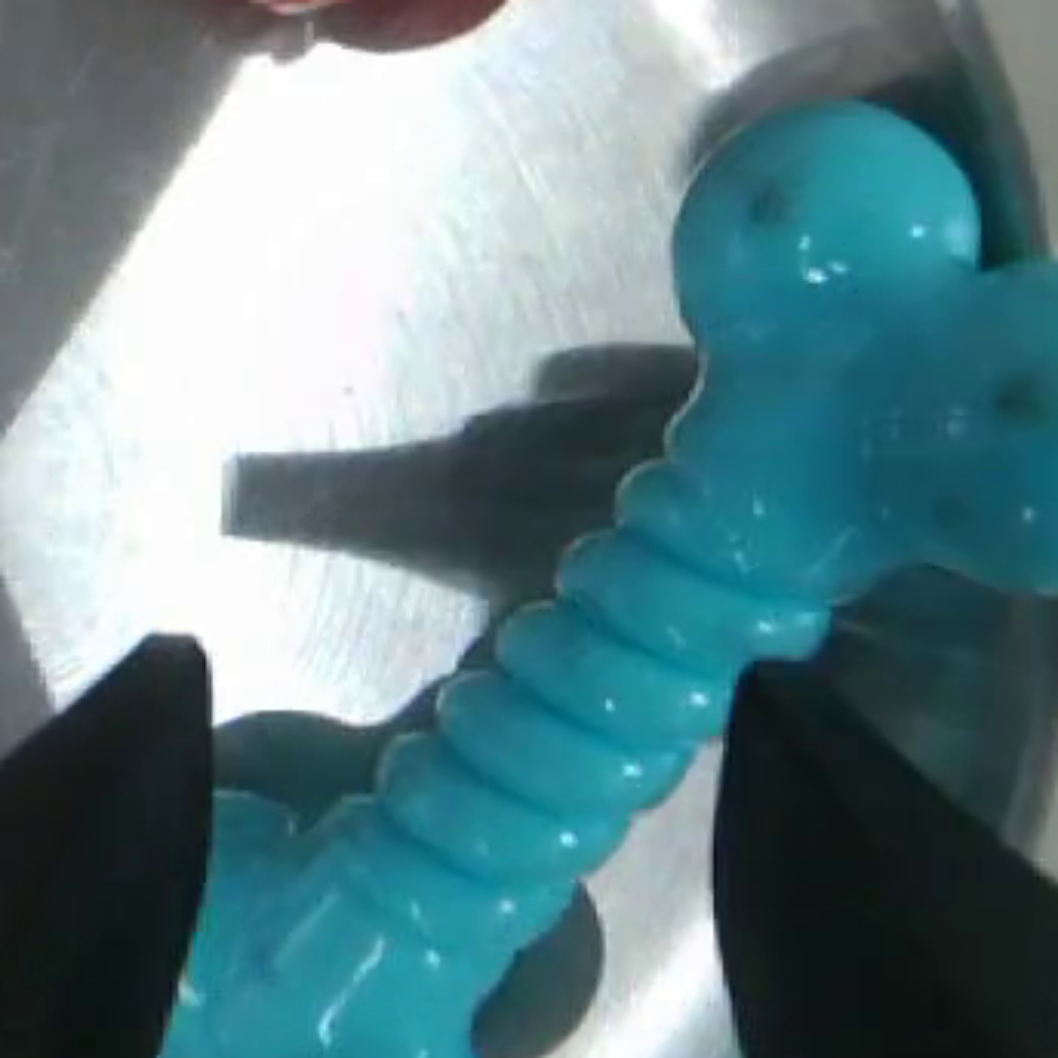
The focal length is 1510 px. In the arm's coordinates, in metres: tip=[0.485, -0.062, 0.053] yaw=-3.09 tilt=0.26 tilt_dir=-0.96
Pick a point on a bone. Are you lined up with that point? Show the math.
Bone: pixel (687, 595)
Where the gripper would land: (491, 668)
Gap right in the picture ≈ 0.018 m
Gap up in the picture ≈ 0.009 m
Picture right, in the arm's axes = (cos(yaw), sin(yaw)) = (cos(-3.09), sin(-3.09)) = (-0.999, -0.052)
Picture up, in the arm's axes = (-sin(yaw), cos(yaw)) = (0.052, -0.999)
Move = gap right * picture right + gap up * picture up = 0.018 * (-0.999, -0.052) + 0.009 * (0.052, -0.999) = (-0.018, -0.010) m
Target = tip + move = (0.485, -0.062) + (-0.018, -0.010) = (0.467, -0.072) m
Length of the move = sqrt((-0.018)^2 + (-0.010)^2) = 0.021 m
Lined up (within 0.02 m)? 0.021 >= 0.02, so no
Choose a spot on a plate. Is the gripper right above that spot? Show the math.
Plate: pixel (167, 318)
Where the gripper would land: (491, 668)
Gap right in the picture ≈ -0.044 m
Gap up in the picture ≈ 0.031 m
Picture right, in the arm's axes = (cos(yaw), sin(yaw)) = (cos(-3.09), sin(-3.09)) = (-0.999, -0.052)
Picture up, in the arm's axes = (-sin(yaw), cos(yaw)) = (0.052, -0.999)
Move = gap right * picture right + gap up * picture up = -0.044 * (-0.999, -0.052) + 0.031 * (0.052, -0.999) = (0.046, -0.029) m
Target = tip + move = (0.485, -0.062) + (0.046, -0.029) = (0.531, -0.091) m
Length of the move = sqrt(0.046^2 + (-0.029)^2) = 0.054 m
Lined up (within 0.02 m)? 0.054 >= 0.02, so no
